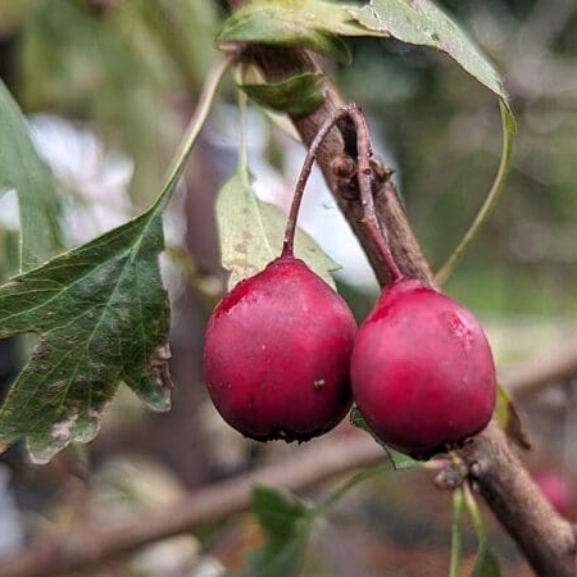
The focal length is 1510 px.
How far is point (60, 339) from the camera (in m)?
0.159
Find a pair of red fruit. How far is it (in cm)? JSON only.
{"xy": [337, 363], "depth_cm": 14.2}
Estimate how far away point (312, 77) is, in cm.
16.3
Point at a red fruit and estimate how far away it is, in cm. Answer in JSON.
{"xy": [280, 354], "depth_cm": 14.0}
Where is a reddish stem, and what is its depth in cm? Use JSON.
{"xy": [362, 186], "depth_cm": 14.6}
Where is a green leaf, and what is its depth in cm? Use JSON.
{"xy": [86, 326], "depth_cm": 16.0}
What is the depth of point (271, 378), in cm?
14.0
